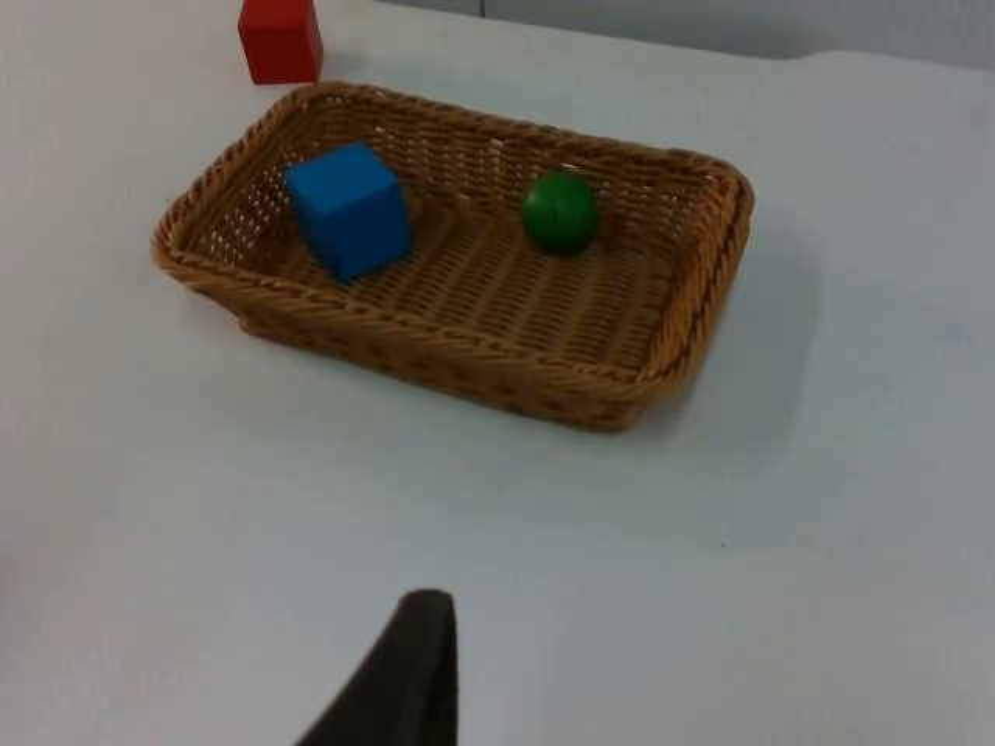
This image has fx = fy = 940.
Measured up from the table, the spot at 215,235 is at 45 millimetres.
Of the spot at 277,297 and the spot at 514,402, the spot at 277,297 is higher.
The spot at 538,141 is 59 millimetres above the table.
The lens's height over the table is 382 millimetres.
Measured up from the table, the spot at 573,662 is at 0 millimetres.
